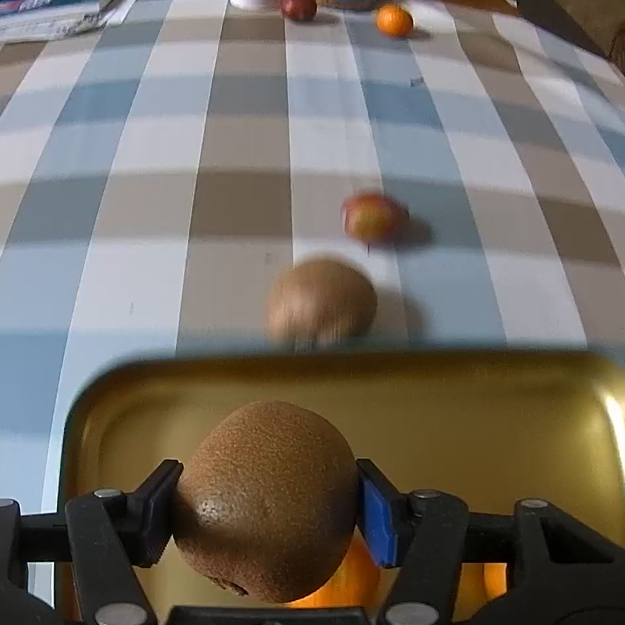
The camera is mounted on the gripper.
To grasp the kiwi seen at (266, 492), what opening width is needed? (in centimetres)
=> 4.7 cm wide.
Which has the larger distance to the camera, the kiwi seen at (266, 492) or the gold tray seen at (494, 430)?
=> The gold tray is further.
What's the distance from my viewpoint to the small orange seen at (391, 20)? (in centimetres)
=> Somewhere near 41.4 cm.
